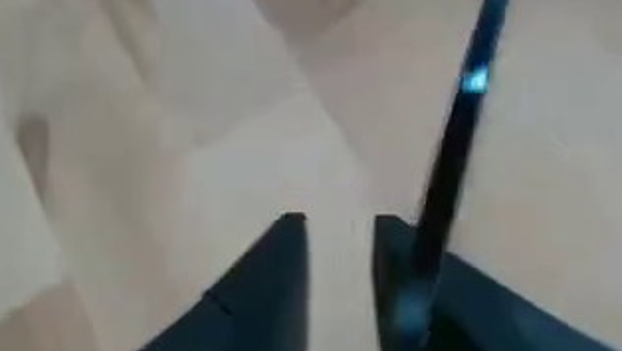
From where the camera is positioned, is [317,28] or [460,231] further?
[317,28]

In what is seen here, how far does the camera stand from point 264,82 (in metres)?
0.191

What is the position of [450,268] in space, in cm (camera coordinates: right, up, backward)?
(1.8, -1.2, -8.3)

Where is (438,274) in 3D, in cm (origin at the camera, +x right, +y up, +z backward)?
(1.6, -1.2, -8.2)

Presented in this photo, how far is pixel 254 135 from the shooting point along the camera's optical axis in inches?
7.32

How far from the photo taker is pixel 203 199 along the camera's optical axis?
18.3cm

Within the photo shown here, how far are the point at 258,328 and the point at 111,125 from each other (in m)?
0.144

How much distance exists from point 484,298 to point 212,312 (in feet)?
0.101

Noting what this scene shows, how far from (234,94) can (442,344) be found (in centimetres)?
13.1

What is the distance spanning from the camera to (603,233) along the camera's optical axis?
0.163m

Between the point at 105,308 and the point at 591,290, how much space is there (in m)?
0.126

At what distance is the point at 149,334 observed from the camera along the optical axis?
0.570 ft

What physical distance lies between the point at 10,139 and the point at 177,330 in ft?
0.523

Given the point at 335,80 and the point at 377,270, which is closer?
the point at 377,270

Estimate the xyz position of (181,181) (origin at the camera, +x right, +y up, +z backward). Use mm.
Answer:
(-38, -2, -185)

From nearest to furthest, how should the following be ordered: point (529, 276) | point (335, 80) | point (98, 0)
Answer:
point (529, 276) → point (335, 80) → point (98, 0)

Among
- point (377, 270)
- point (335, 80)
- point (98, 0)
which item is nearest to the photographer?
point (377, 270)

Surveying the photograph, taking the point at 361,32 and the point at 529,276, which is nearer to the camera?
the point at 529,276

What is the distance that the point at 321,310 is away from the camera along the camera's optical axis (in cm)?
16.8

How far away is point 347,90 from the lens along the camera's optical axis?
185 mm

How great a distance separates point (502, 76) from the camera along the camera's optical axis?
17.9cm

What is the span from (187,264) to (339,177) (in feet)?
0.159

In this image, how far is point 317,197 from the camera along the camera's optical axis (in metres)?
0.178
